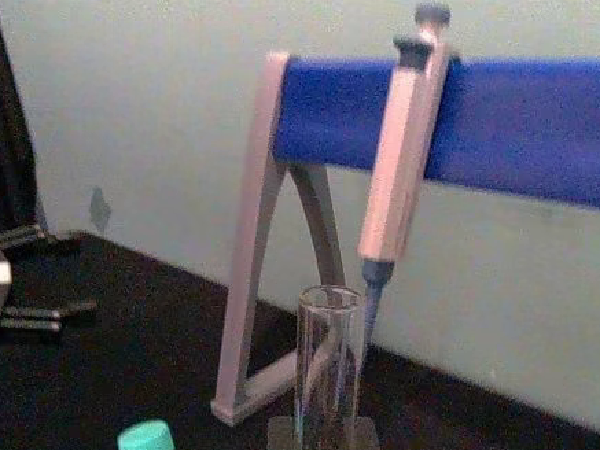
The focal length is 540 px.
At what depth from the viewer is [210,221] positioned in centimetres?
66.6

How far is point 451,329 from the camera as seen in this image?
46.9cm

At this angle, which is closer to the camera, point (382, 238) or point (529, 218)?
point (382, 238)

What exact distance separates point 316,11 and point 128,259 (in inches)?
17.45

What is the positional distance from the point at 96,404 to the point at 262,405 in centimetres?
14.1

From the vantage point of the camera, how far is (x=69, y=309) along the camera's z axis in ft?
1.177

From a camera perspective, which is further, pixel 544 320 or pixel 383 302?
pixel 383 302

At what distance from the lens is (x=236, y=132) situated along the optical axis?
0.594 m

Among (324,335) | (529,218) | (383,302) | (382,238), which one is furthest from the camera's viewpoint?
(383,302)

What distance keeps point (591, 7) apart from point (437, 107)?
140 millimetres

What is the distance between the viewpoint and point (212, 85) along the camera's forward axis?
0.599m

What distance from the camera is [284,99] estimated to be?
0.382m

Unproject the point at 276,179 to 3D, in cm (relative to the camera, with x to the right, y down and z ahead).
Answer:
(-1.7, -3.3, 39.5)

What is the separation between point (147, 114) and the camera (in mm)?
692

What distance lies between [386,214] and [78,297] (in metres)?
0.483

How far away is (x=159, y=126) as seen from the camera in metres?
0.682

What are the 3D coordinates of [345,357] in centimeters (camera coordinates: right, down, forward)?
(1.1, 3.2, 12.8)

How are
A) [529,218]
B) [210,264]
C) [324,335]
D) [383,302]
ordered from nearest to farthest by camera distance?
[324,335] → [529,218] → [383,302] → [210,264]

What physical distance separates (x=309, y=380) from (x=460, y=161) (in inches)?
7.84

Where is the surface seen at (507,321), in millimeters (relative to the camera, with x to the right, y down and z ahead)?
(168, 78, 433)

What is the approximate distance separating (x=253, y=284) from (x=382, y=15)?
0.783ft

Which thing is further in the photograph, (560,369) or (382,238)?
(560,369)

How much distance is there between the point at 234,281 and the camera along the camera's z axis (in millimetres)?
407
